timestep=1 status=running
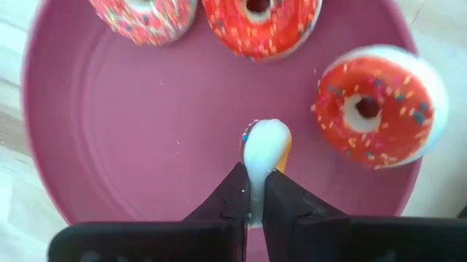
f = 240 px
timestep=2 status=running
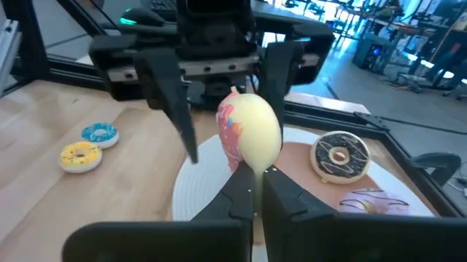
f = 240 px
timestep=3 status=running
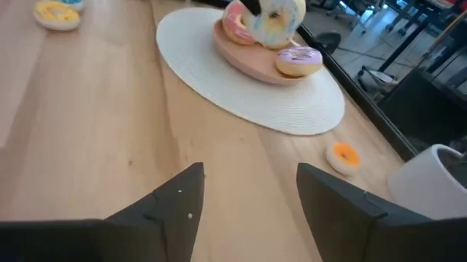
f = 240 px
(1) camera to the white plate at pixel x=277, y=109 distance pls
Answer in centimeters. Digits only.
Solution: 36.0
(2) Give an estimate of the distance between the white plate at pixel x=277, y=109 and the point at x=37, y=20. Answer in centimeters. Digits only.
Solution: 33.3
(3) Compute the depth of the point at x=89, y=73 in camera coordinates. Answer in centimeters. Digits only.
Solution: 27.7
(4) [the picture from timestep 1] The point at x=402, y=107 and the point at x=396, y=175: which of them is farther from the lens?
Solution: point at x=396, y=175
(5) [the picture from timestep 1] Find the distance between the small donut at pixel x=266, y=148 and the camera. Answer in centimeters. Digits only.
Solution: 9.3
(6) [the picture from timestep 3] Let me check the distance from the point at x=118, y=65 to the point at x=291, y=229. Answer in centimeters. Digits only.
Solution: 28.2
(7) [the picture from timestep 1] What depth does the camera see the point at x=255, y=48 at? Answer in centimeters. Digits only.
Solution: 10.2
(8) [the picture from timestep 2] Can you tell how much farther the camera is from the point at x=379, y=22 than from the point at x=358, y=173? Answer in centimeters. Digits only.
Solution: 368.0
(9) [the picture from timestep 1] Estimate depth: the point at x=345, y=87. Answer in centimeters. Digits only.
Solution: 9.3
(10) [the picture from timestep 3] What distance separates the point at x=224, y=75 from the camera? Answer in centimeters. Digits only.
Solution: 36.8
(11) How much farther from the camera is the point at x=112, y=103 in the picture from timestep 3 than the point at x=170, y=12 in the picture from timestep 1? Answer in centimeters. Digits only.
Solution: 15.5
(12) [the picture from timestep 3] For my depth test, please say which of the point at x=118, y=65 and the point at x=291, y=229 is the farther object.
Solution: point at x=118, y=65
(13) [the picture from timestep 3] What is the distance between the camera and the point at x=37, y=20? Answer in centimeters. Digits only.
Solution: 29.2
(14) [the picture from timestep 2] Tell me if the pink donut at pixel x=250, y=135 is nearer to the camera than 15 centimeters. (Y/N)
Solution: Y
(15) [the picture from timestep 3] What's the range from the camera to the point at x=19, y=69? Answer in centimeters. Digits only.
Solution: 24.7
